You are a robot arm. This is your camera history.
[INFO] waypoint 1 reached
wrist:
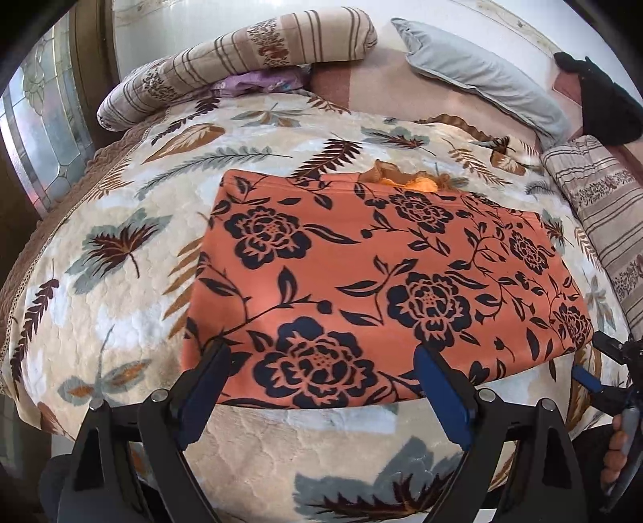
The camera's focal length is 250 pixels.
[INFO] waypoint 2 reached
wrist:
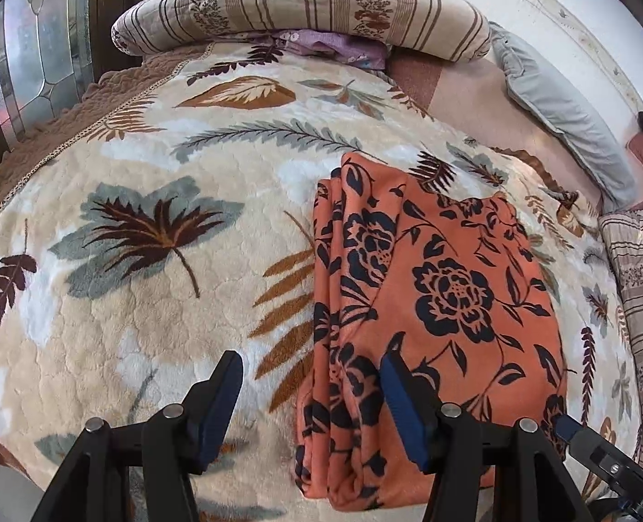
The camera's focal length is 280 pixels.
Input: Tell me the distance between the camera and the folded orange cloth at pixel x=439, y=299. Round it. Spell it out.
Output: Seventeen centimetres.
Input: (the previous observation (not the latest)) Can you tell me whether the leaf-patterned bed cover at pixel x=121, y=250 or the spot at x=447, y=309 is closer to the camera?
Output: The spot at x=447, y=309.
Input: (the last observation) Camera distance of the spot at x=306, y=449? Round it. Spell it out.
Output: Thirteen centimetres.
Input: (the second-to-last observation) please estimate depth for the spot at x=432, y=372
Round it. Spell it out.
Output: Nine centimetres.
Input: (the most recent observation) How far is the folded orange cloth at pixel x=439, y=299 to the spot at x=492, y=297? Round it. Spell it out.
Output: Six centimetres.
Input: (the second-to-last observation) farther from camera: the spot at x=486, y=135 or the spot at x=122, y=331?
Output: The spot at x=486, y=135.
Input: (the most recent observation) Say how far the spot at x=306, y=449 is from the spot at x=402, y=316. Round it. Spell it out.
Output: Nine centimetres.
